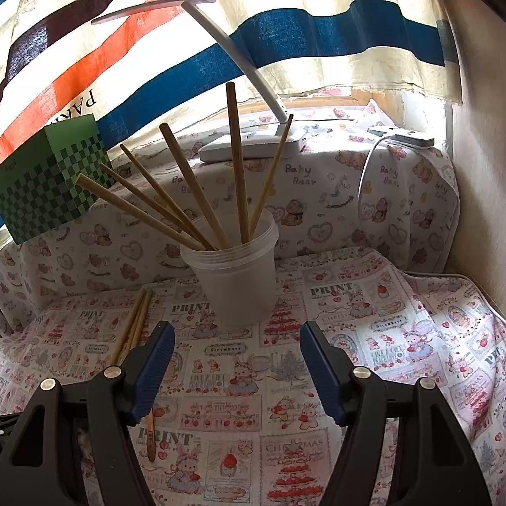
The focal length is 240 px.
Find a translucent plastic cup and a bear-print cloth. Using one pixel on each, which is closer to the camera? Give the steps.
Translucent plastic cup: at (236, 278), depth ~ 20.9 cm
Bear-print cloth: at (245, 431), depth ~ 15.7 cm
Comparison: 15.7 < 20.9
Closer: bear-print cloth
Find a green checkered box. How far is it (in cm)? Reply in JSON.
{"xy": [55, 199], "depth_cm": 23.3}
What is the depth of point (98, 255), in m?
0.315
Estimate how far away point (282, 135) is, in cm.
22.1
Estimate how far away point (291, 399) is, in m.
0.173
